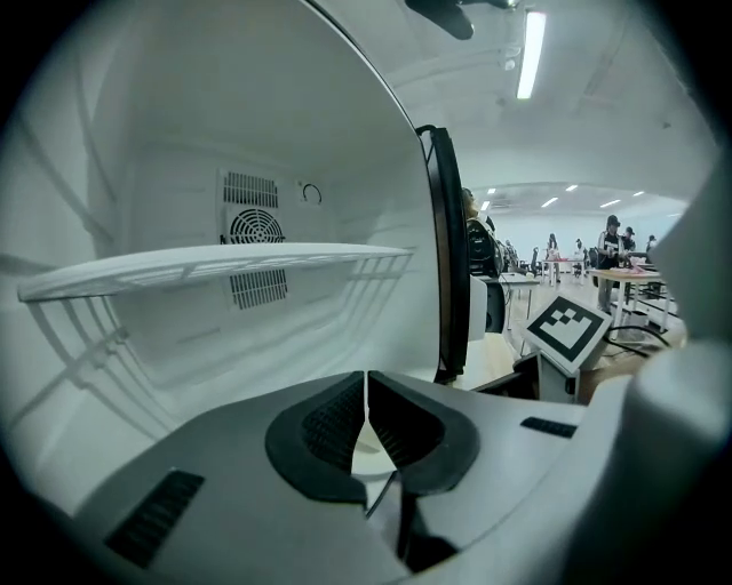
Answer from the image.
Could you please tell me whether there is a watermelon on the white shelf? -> No, there is no watermelon on the white shelf.
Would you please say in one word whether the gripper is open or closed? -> Closed
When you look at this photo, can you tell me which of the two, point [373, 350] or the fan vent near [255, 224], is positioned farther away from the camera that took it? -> Point [373, 350]
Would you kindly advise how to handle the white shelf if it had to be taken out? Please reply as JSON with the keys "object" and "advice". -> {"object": "white shelf", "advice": "Hold it by the front edge, keep it level and slide it out slowly without bumping the inner walls."}
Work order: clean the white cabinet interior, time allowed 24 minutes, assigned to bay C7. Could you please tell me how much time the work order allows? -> 24 minutes
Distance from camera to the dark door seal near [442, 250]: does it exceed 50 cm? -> No
